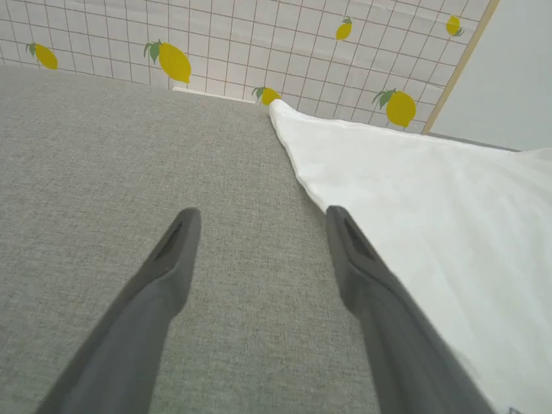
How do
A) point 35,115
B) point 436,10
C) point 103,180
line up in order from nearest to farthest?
point 103,180 → point 35,115 → point 436,10

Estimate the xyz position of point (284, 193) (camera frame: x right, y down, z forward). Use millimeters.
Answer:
(6, -10, 218)

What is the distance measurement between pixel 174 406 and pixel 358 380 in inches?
3.00

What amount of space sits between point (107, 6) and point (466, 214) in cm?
83.7

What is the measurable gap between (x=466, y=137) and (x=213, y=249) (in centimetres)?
114.4

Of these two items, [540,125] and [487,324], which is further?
[540,125]

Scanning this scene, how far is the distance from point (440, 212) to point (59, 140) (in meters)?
0.279

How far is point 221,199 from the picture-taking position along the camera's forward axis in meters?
0.203

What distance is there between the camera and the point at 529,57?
35.47 inches

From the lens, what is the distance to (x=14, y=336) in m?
0.123

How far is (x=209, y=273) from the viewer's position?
16.2 centimetres

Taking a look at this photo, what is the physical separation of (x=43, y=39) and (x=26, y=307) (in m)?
0.901

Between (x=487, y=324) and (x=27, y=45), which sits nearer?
(x=487, y=324)

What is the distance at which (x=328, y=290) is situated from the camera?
0.169 m

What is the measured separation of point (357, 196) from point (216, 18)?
2.190 ft

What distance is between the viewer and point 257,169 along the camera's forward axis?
0.234m

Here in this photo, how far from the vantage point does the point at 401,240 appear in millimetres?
206

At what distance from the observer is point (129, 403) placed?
0.060m

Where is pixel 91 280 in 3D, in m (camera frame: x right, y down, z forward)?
(-0.088, 0.035, 0.147)

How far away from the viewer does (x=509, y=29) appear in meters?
0.855

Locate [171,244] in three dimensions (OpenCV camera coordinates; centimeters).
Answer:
(-3.0, 1.1, 9.2)

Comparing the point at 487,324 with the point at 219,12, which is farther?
the point at 219,12

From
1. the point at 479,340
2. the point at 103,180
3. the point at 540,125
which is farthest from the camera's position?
the point at 540,125
